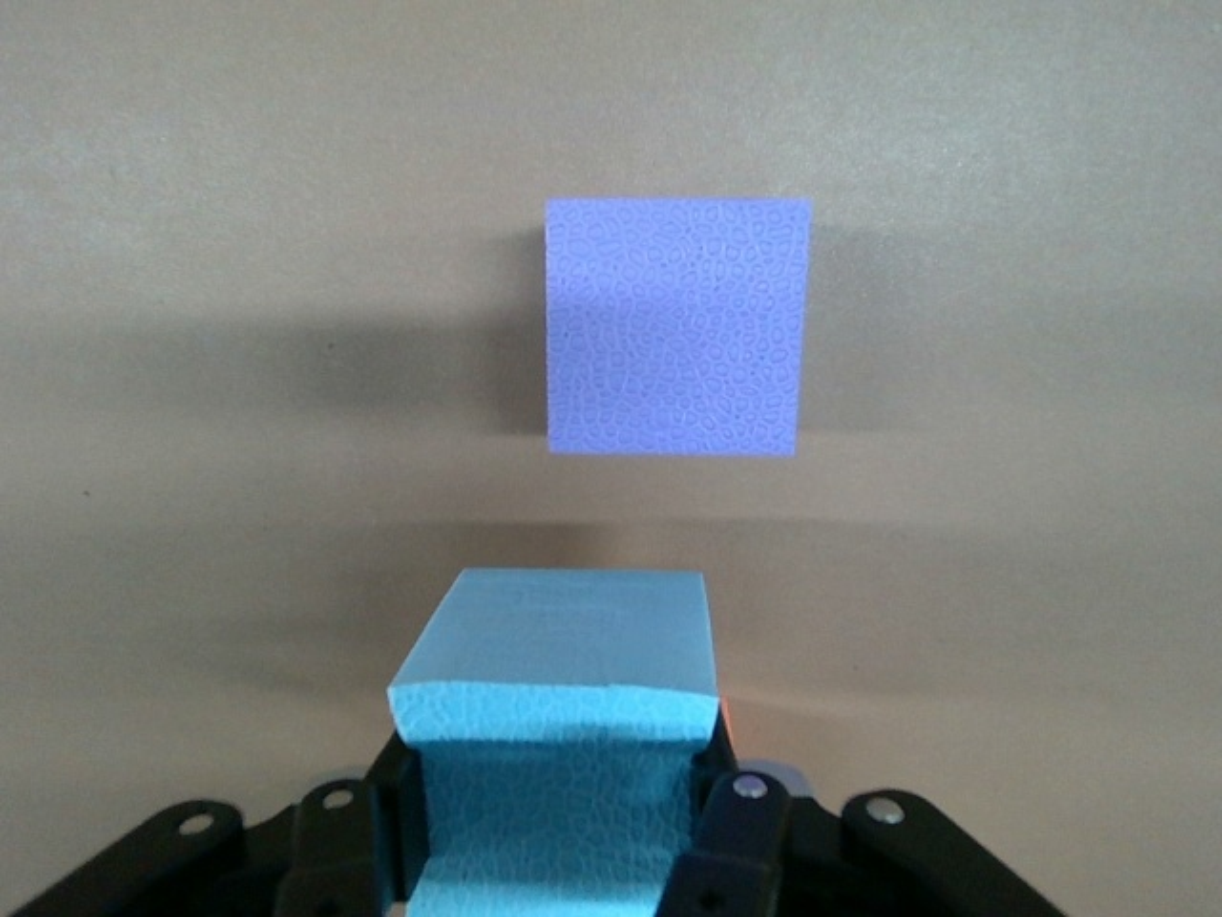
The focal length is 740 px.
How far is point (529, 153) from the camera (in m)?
0.214
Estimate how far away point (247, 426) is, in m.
0.239
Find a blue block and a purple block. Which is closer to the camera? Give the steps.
Blue block: at (554, 696), depth ≈ 13.0 cm
Purple block: at (676, 297), depth ≈ 16.2 cm
Compare the depths: 13.0 < 16.2
Closer: blue block
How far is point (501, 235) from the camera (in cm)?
22.0
